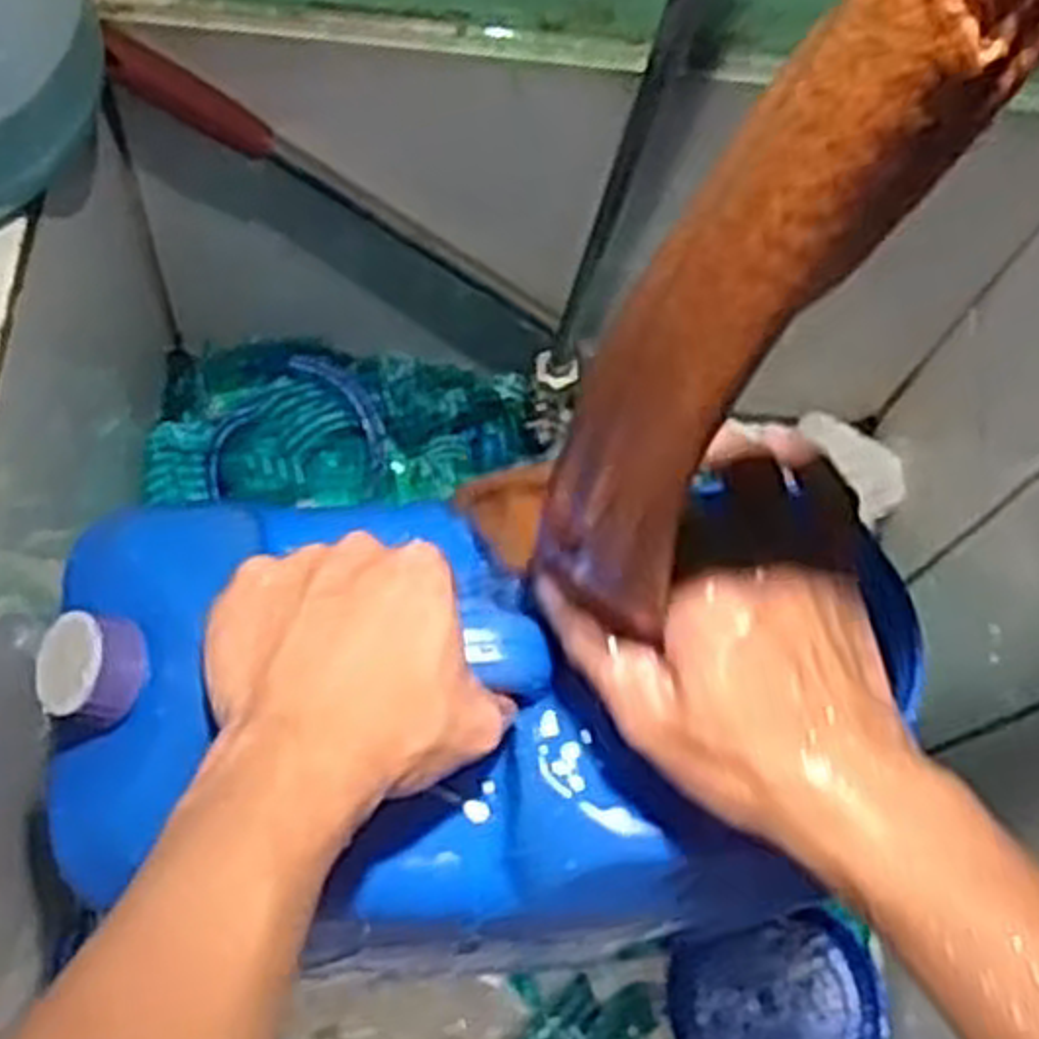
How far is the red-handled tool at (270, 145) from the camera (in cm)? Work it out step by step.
Edges: (103, 47), (552, 318)
Physical size parallel to the image plane ≈ 27.4 cm
Apparent size = √((552 - 103)² + (318 - 47)²) = 524 px
Focal length ≈ 1400 px
Depth = focal length · physical size / apparent size = 1400 · 27.4 / 524 = 73.2 cm
